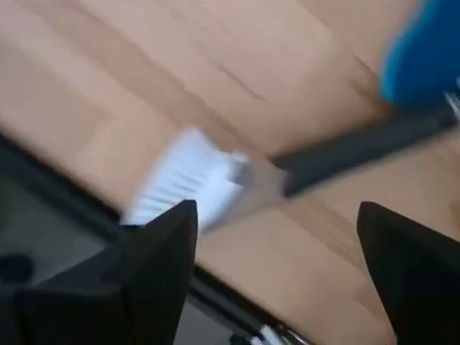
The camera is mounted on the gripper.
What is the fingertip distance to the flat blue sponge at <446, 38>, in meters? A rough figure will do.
roughly 0.21 meters
